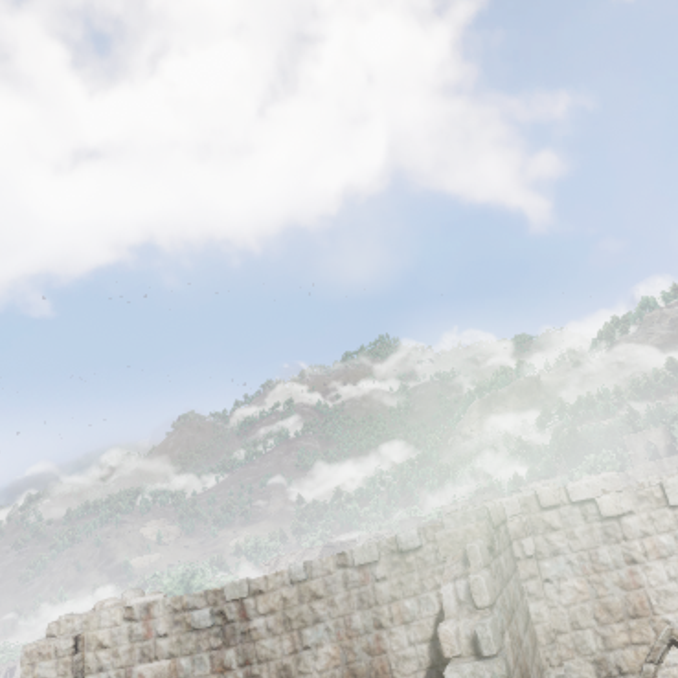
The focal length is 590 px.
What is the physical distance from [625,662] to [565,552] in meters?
1.97

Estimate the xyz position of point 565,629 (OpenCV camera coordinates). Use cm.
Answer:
(421, 530, 1073)

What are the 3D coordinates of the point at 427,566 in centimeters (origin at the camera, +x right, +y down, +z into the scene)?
(186, 454, 1197)

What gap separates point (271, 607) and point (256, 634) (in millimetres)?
593

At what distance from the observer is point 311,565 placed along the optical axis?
12851mm

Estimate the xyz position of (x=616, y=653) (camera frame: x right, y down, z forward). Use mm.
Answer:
(4986, 5559, 10335)

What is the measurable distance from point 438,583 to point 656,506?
445cm

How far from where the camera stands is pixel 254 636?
1287 centimetres

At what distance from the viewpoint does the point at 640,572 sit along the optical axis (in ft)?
34.5

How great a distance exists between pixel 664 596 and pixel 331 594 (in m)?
6.35

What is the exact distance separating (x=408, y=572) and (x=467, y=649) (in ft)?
15.8

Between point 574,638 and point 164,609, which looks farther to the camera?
point 164,609

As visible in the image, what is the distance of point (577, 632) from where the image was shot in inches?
419

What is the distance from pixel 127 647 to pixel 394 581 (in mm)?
6092

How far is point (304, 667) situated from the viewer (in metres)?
12.3

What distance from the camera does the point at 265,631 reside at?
12.8m

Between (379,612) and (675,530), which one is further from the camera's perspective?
(379,612)

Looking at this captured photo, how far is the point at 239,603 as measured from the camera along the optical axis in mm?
13177

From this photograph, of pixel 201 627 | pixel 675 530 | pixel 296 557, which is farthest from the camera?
pixel 296 557

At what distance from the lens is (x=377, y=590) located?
12.2m

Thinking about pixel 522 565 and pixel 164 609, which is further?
pixel 164 609

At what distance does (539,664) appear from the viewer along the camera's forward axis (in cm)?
1009

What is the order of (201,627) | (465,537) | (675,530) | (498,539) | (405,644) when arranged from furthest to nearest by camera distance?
(201,627)
(405,644)
(675,530)
(498,539)
(465,537)
